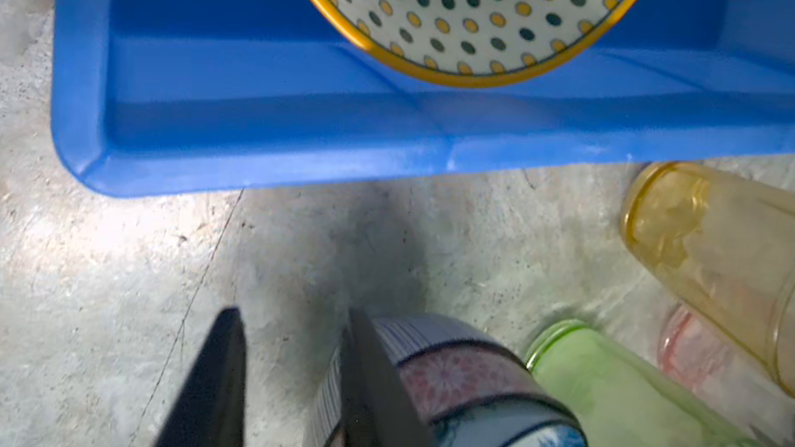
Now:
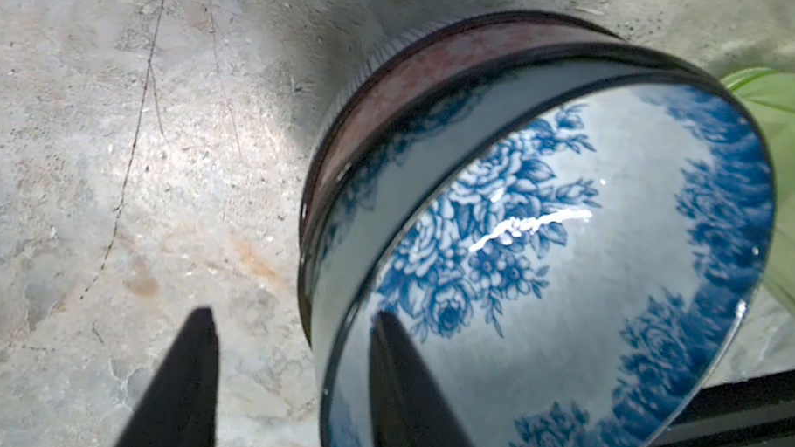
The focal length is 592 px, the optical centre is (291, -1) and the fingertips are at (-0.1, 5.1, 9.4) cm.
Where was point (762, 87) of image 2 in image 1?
[573, 341]
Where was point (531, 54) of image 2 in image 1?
[483, 399]
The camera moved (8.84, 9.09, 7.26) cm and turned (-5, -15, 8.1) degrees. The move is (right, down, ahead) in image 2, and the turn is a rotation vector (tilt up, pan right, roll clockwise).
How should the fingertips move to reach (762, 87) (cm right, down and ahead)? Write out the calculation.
In image 1: (573, 341)
Lens distortion: small, but non-square pixels can throw off triangulation
Estimated depth ≈ 21.1 cm
Right of the camera ≈ 16.9 cm
Down from the camera ≈ 2.9 cm
Offset = (right, down, depth) - fingertips = (16.9, 2.9, 21.1) - (-0.1, 5.1, 9.4) = (17.0, -2.2, 11.7) cm
Would closing now pinch that exact spot? no
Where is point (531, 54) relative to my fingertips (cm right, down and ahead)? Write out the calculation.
In image 1: (483, 399)
Lens distortion: small, but non-square pixels can throw off triangulation
Estimated depth ≈ 12.2 cm
Right of the camera = (x - centre x) * depth / focal length = (531 - 291) * 12.2 / 592 = 4.9 cm
Down from the camera = (y - centre y) * depth / focal length = (54 - (-1)) * 12.2 / 592 = 1.1 cm
Offset = (right, down, depth) - fingertips = (4.9, 1.1, 12.2) - (-0.1, 5.1, 9.4) = (5.0, -4.0, 2.8) cm
Would closing now pinch that exact spot? no
